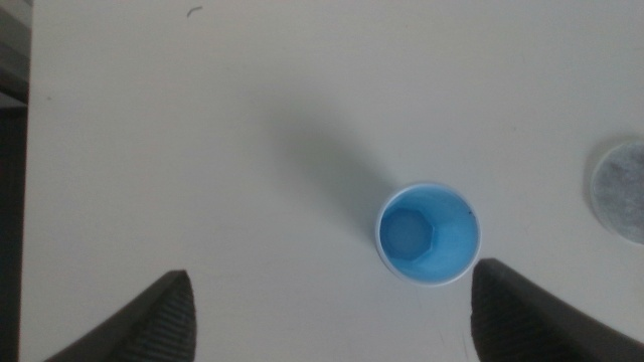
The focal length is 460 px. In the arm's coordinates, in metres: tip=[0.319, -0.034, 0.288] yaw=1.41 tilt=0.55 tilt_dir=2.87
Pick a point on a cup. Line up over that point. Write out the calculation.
Cup: pixel (428, 235)
Going straight down, the gripper lands at: (310, 277)
Offset right in the picture ~ 0.098 m
Offset up in the picture ~ 0.030 m
Picture right, in the arm's axes = (cos(yaw), sin(yaw)) = (cos(1.41), sin(1.41)) = (0.160, 0.987)
Picture up, in the arm's axes = (-sin(yaw), cos(yaw)) = (-0.987, 0.160)
Move = offset right * picture right + offset up * picture up = 0.098 * (0.160, 0.987) + 0.030 * (-0.987, 0.160) = (-0.014, 0.102) m
Target = tip + move = (0.319, -0.034) + (-0.014, 0.102) = (0.305, 0.068) m
Length of the move = sqrt((-0.014)**2 + 0.102**2) = 0.103 m
Lined up before the move (within 0.02 m)? 0.103 >= 0.02, so no
